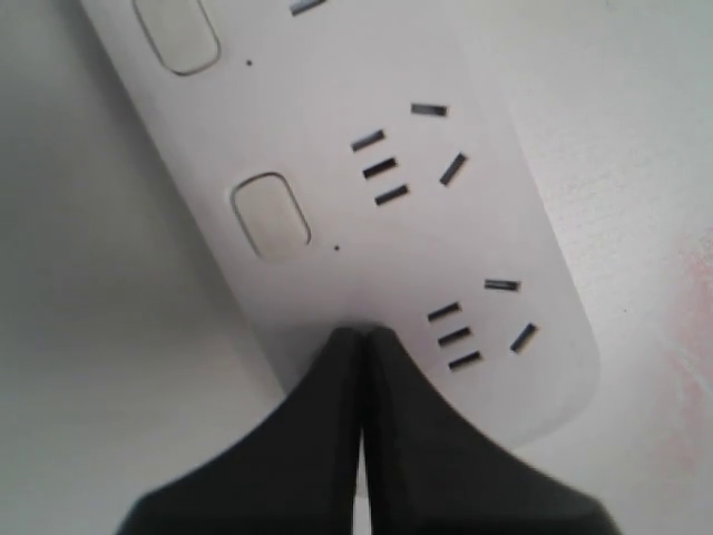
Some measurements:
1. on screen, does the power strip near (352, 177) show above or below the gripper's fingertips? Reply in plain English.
The power strip near (352, 177) appears above the gripper's fingertips in the picture.
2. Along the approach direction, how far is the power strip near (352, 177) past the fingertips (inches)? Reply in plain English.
Around 0.4 inches forward.
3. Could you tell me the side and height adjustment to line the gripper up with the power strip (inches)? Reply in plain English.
The move is 0.1 inches to the left and 1.8 inches up.
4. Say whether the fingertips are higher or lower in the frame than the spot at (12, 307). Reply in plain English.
In the frame, the fingertips appear lower than the spot at (12, 307).
